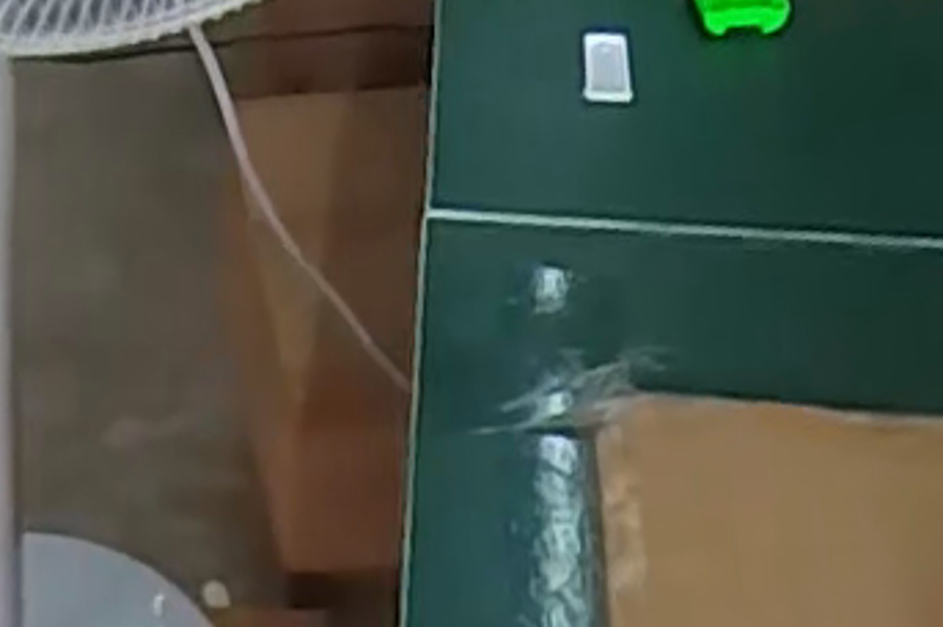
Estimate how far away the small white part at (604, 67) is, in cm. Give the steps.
Endpoints: (608, 31), (608, 103)
Real size ≈ 3.5 cm
Size in pixels = 103 − 31 = 72 px
Focal length ≈ 1590 px
Distance from the camera = focal length × real size ÷ size in pixels = 1590 × 3.5 ÷ 72 = 77.3 cm
